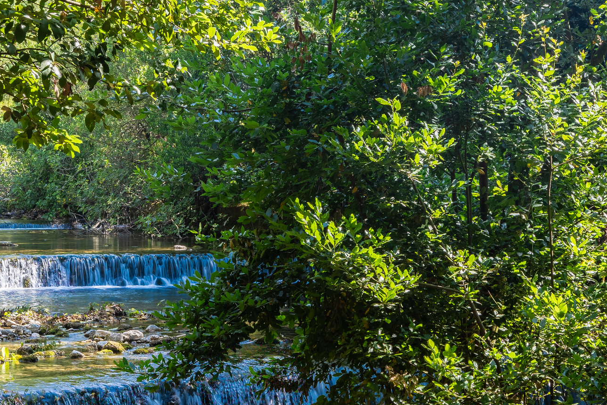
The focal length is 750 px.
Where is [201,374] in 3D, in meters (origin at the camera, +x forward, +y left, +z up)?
(4.96, 0.69, -1.16)

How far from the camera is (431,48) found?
513 cm

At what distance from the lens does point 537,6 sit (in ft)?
18.4

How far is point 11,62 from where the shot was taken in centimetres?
586

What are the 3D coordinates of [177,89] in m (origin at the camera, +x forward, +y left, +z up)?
(4.86, 0.81, 0.72)

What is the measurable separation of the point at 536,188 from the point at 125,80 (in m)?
2.76

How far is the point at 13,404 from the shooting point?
27.4 ft

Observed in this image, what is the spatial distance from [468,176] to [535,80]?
0.75 meters

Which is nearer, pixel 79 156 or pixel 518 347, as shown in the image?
pixel 518 347

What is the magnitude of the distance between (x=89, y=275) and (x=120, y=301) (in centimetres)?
261

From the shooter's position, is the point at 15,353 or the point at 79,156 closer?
the point at 15,353

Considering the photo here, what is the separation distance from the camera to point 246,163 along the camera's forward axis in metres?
4.94

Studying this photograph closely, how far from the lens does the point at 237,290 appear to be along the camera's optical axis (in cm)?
463

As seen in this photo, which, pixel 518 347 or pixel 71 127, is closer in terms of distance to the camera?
pixel 518 347

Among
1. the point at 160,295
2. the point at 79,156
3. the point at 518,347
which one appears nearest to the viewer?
the point at 518,347

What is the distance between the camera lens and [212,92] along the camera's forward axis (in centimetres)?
565

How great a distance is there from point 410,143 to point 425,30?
1.31 metres

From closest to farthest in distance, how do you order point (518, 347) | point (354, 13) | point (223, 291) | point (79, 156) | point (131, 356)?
point (518, 347)
point (223, 291)
point (354, 13)
point (131, 356)
point (79, 156)

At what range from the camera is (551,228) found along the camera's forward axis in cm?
413

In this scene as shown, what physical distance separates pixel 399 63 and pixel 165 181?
1.96 m

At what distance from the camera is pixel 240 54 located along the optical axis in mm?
6004

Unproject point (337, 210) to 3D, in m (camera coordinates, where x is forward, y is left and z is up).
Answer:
(4.75, -0.22, -0.05)

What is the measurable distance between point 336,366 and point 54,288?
556 inches
